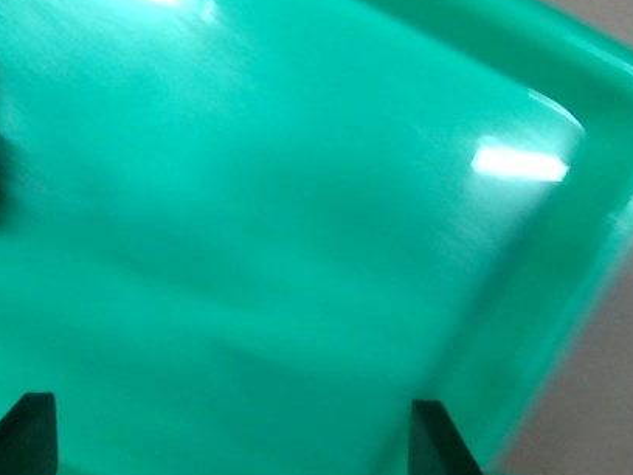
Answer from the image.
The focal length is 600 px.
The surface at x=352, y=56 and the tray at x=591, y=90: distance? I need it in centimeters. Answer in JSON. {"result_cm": 8.1}
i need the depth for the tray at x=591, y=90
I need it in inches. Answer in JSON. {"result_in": 8.1}
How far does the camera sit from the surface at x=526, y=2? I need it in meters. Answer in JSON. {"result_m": 0.188}
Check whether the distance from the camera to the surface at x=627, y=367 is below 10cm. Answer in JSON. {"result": false}
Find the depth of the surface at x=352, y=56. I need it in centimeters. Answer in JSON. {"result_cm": 20.9}
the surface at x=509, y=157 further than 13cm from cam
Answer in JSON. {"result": true}
